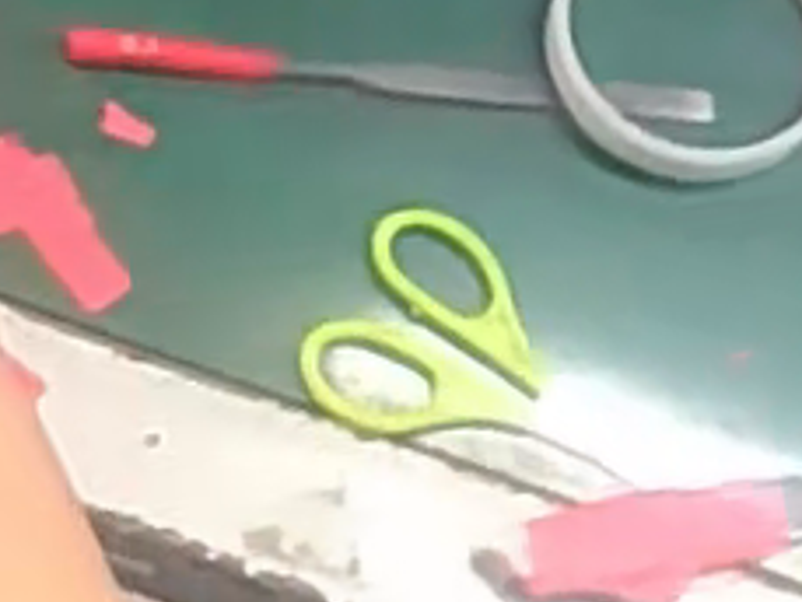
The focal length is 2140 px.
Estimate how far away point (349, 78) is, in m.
0.602
